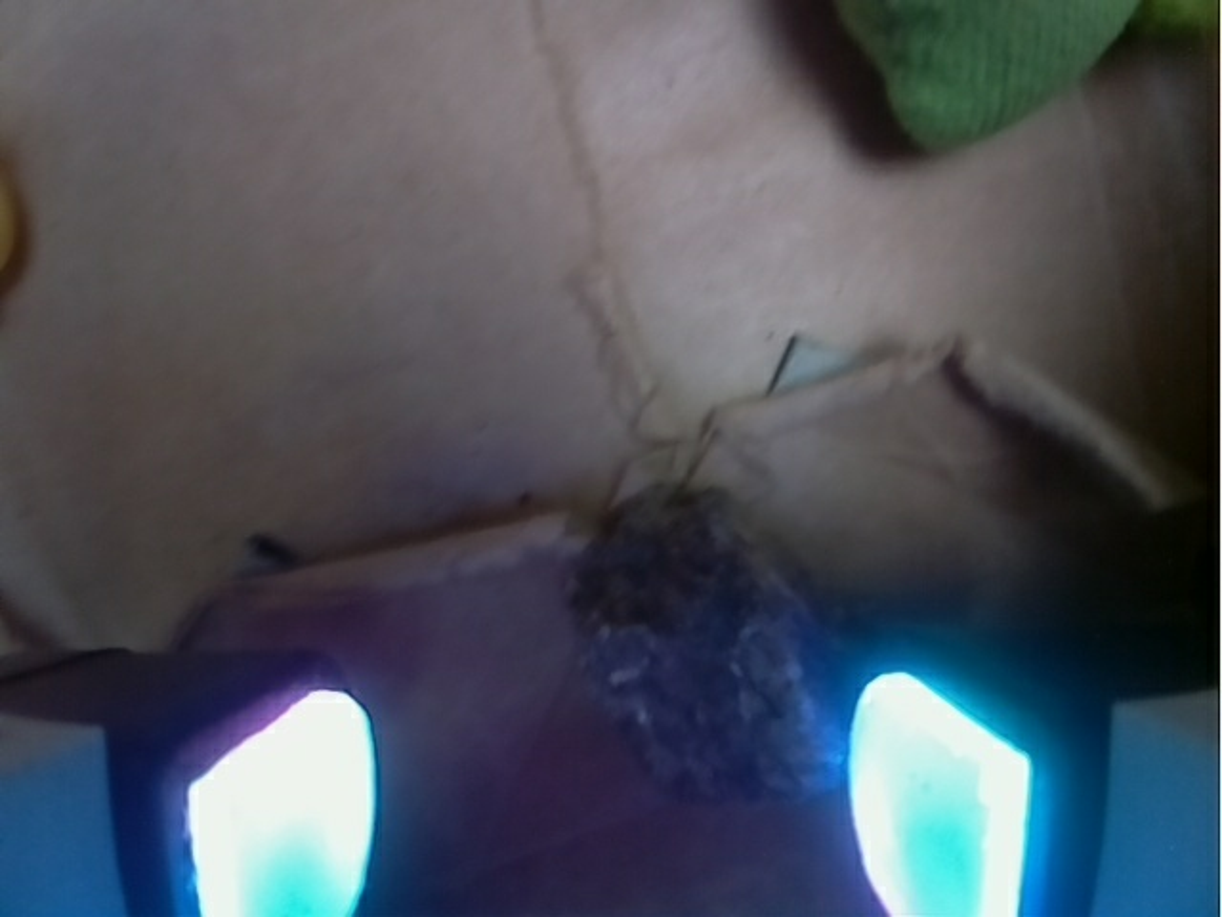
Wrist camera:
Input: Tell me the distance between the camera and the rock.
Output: 7.0 centimeters
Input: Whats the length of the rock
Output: 3.9 centimeters
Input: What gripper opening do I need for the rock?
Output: 2.6 centimeters
